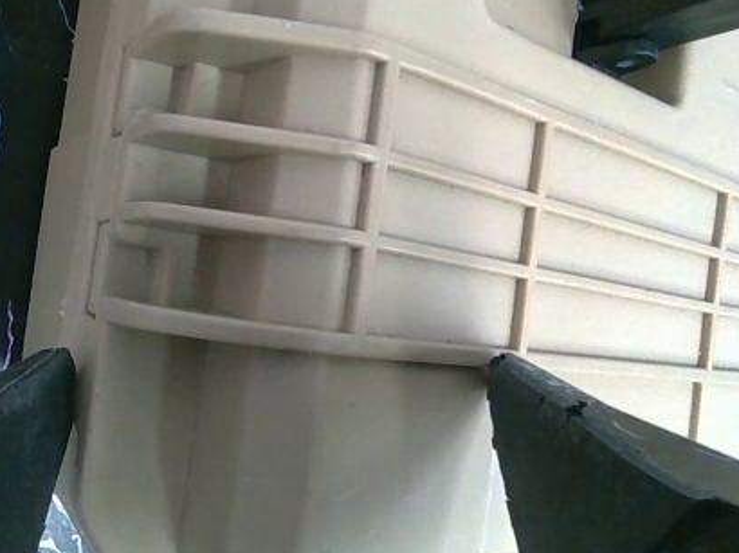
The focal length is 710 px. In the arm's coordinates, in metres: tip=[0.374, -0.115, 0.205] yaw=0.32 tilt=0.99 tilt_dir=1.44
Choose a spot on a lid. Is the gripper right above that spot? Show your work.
Lid: pixel (428, 290)
Going straight down, the gripper lands at: (276, 367)
Gap right in the image ≈ 0.022 m
Gap up in the image ≈ 0.017 m
Image right, in the arm's axes = (cos(yaw), sin(yaw)) = (cos(0.32), sin(0.32)) = (0.949, 0.315)
Image up, in the arm's axes = (-sin(yaw), cos(yaw)) = (-0.315, 0.949)
Move = gap right * image right + gap up * image up = 0.022 * (0.949, 0.315) + 0.017 * (-0.315, 0.949) = (0.016, 0.023) m
Goal = tip + move = (0.374, -0.115) + (0.016, 0.023) = (0.390, -0.092) m
Length of the move = sqrt(0.016^2 + 0.023^2) = 0.028 m
Lined up (within 0.02 m)? 0.028 >= 0.02, so no
